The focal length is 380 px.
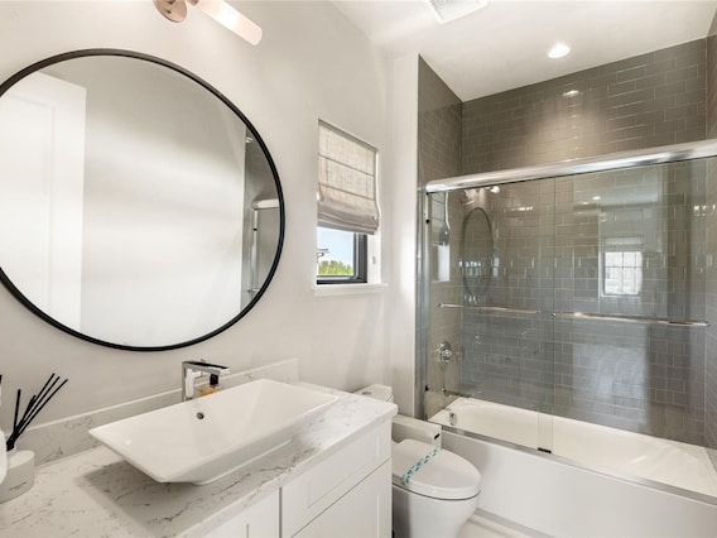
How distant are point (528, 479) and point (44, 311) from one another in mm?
2193

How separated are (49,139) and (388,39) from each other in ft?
6.21

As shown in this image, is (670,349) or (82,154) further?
(670,349)

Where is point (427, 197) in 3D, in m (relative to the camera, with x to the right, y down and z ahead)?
(0.46, -0.47, 2.45)

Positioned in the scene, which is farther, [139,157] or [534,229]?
[534,229]

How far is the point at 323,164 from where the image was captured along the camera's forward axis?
6.37 ft

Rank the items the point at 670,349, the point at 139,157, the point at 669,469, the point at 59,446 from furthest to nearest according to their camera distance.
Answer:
the point at 670,349 → the point at 669,469 → the point at 139,157 → the point at 59,446

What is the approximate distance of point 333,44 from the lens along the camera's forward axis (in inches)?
78.3

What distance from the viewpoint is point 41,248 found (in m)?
1.04

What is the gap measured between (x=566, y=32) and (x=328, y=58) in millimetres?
1419

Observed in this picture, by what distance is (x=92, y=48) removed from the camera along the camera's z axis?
114cm

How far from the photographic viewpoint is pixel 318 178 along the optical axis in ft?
6.24

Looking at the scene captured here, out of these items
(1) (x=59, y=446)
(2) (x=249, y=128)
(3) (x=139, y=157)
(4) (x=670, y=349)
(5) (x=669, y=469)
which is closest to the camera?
(1) (x=59, y=446)

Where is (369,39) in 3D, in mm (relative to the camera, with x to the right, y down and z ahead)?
(69, -1377, 2261)

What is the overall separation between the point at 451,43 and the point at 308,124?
116cm

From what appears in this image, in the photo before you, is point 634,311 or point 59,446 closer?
point 59,446

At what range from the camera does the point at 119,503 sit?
839 mm

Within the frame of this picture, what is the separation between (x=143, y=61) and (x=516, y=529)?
8.67 feet

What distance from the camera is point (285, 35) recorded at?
1726 millimetres

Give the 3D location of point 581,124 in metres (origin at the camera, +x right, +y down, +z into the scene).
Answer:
(1.60, -1.04, 2.63)

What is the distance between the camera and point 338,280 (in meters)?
2.18

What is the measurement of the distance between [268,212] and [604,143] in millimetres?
2371

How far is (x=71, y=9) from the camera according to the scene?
1091mm
